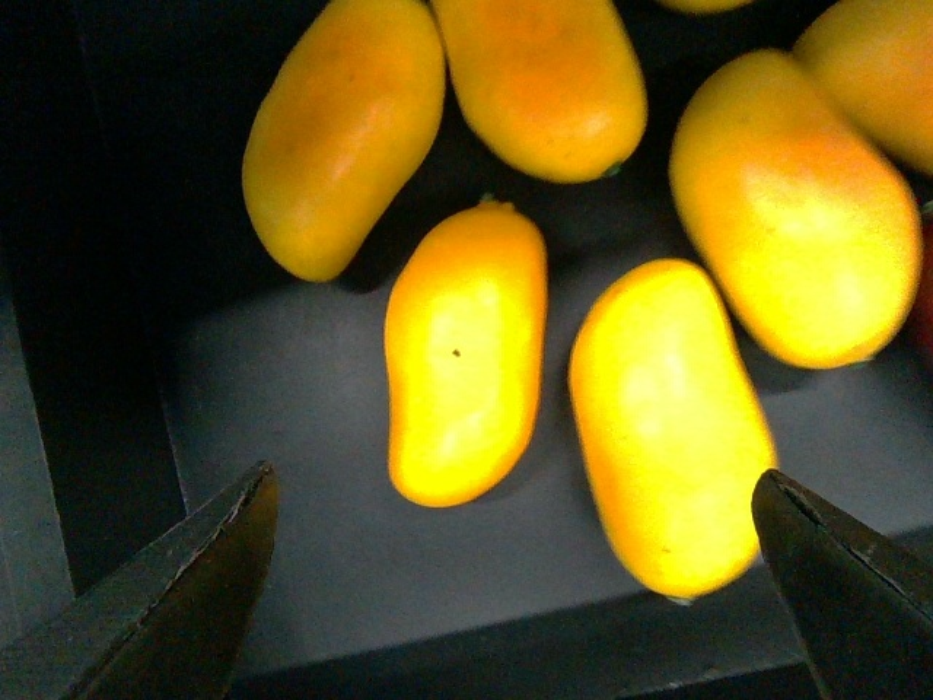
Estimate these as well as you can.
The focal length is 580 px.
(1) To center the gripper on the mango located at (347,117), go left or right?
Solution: left
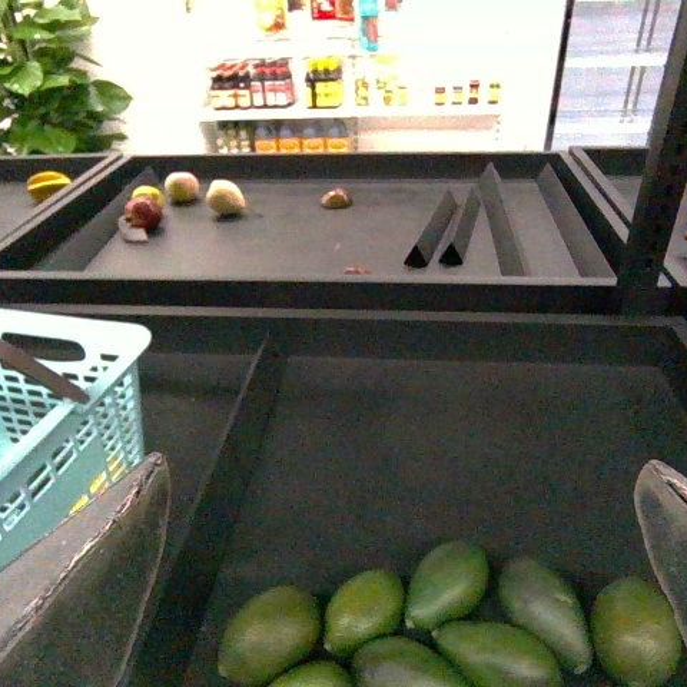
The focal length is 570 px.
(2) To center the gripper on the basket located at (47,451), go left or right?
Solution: left
